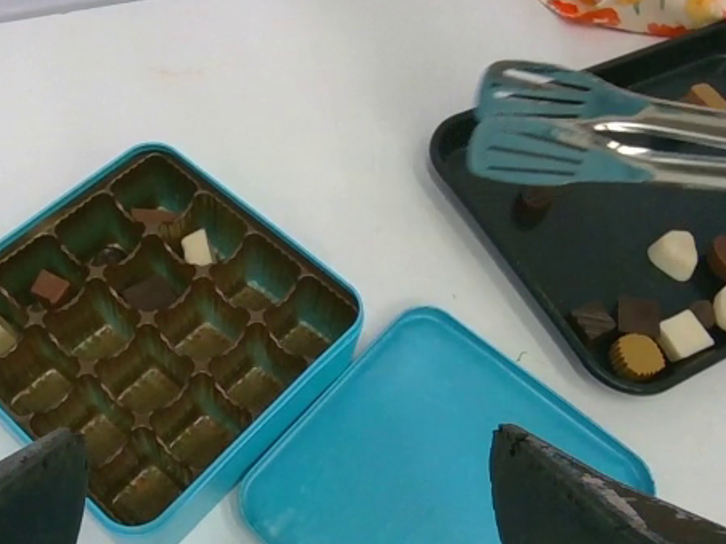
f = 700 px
Question: Sweeping right in the camera image, does the gripper travel away from or toward the brown chocolate at (636, 310)?
Answer: toward

Question: If you had to point to where the black tray at (575, 255) is, would you point right or left of centre?
Answer: right

Question: Splitting the photo down the middle, which half would be safe to throw away if the part of the black tray at (575, 255) is needed, left or right?
Answer: left

